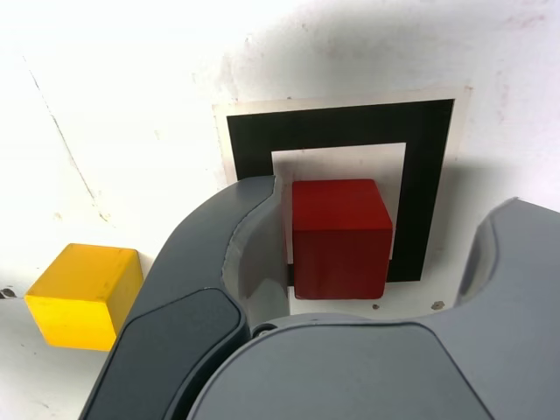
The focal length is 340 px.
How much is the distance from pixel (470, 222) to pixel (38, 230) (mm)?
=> 236 mm
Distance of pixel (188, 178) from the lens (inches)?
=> 6.7 in
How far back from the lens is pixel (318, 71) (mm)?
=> 139 mm
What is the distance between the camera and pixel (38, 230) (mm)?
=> 191 mm
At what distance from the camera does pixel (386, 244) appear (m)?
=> 0.131 m
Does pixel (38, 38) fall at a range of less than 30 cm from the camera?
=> yes
